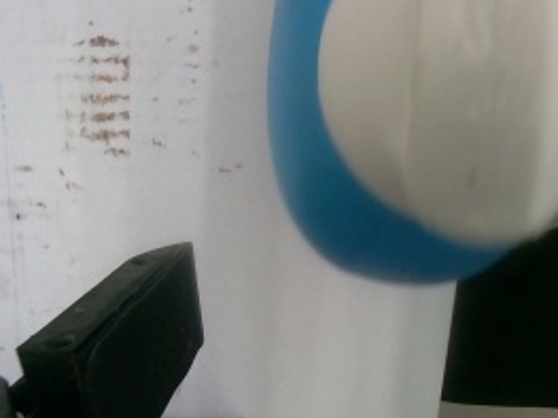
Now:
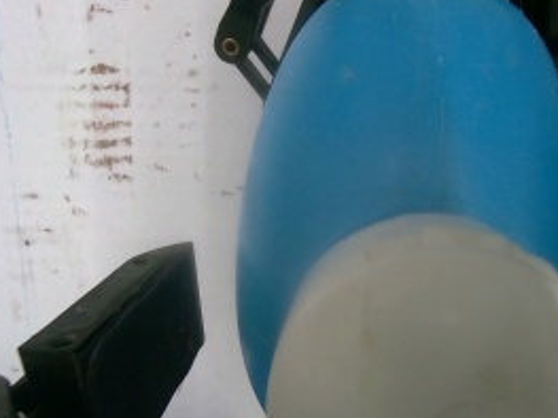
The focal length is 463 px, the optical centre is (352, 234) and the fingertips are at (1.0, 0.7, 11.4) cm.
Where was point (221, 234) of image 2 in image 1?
[218, 213]
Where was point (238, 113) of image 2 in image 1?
[240, 89]
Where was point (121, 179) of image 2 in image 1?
[118, 153]
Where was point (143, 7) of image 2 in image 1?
out of view
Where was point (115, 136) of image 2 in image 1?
[113, 110]
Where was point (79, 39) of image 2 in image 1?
[79, 10]
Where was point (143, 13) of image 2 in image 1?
out of view
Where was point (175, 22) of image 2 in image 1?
out of view
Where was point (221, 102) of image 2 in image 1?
[222, 79]
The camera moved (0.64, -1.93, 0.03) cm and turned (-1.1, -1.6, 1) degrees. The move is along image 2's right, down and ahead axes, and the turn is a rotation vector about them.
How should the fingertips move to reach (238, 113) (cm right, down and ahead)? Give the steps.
Same point in image 1: (240, 89)
Lens distortion: small
With the camera's turn undone = (240, 89) rotated by (1.1, 1.6, -1) degrees = (250, 82)
Disparity in y = 82 − 113 = -31 px
Pixels from centre = 82 − 234 = -152 px
Depth = (focal length × move down − pixels from centre × move ahead) ÷ disparity = (463 × (-1.93) − (-152) × 0.03) ÷ (-31) = (-893.59 − (-4.56)) ÷ (-31) = -889.03 ÷ (-31) = 28.7 cm
Right of the camera = (x − centre x) × depth ÷ focal length = (238 − 352) × 28.7 ÷ 463 = -7.1 cm
Down from the camera = (y − centre y) × depth ÷ focal length = (113 − 234) × 28.7 ÷ 463 = -7.5 cm
From the fingertips = (right, down, depth) − fingertips = (-7.1, -7.5, 28.7) − (1.0, 0.7, 11.4) = (-8.1, -8.2, 17.3) cm
Between the fingers? no
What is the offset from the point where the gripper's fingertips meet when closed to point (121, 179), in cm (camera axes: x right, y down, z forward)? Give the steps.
Same point in image 1: (118, 153)
Lens distortion: small
With the camera's turn undone = (118, 153) rotated by (1.1, 1.6, -1) degrees = (132, 149)
Disparity in y = 149 − 179 = -30 px
Pixels from centre = 149 − 234 = -85 px
Depth = (focal length × move down − pixels from centre × move ahead) ÷ disparity = (463 × (-1.93) − (-85) × 0.03) ÷ (-30) = (-893.59 − (-2.55)) ÷ (-30) = -891.04 ÷ (-30) = 29.7 cm
Right of the camera = (x − centre x) × depth ÷ focal length = (121 − 352) × 29.7 ÷ 463 = -14.8 cm
Down from the camera = (y − centre y) × depth ÷ focal length = (179 − 234) × 29.7 ÷ 463 = -3.5 cm
From the fingertips = (right, down, depth) − fingertips = (-14.8, -3.5, 29.7) − (1.0, 0.7, 11.4) = (-15.8, -4.2, 18.3) cm
Between the fingers? no
